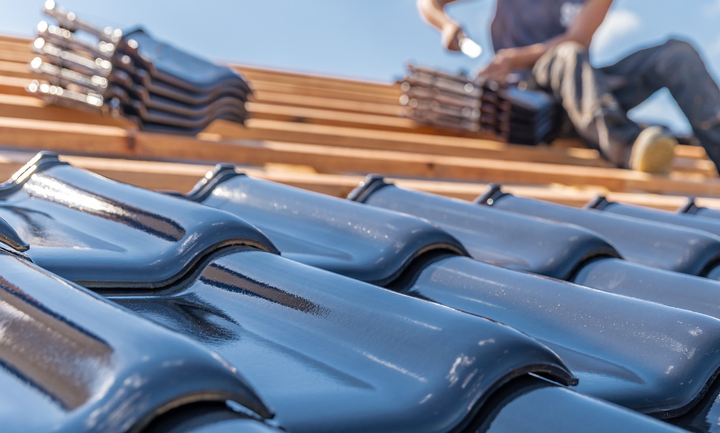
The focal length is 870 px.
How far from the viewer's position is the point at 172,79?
359 cm

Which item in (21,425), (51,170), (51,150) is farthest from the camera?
(51,150)

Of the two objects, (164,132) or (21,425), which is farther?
(164,132)

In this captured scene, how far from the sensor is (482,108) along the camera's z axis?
204 inches

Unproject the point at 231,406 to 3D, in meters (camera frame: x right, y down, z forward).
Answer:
(-0.10, 0.15, 0.68)

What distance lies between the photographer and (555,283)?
129cm

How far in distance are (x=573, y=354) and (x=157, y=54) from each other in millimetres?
2959

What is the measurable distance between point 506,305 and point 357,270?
259 millimetres

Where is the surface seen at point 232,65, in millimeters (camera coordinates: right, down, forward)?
(-925, -1095, 6381)

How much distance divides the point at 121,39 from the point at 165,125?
0.39m

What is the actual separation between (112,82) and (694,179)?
3143 millimetres

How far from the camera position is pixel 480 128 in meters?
5.22

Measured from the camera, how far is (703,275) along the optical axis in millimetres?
1802

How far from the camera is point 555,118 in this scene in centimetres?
545

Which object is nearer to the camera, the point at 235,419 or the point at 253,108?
the point at 235,419

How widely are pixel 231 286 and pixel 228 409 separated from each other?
1.60ft

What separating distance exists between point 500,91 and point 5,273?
4459mm

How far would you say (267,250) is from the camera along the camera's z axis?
4.22 feet

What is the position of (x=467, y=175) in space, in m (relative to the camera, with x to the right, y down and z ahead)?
(0.45, -0.17, 3.60)

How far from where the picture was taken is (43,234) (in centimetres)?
137

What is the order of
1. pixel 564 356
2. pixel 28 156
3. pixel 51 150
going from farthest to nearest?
pixel 51 150, pixel 28 156, pixel 564 356

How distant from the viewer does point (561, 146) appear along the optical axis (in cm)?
563
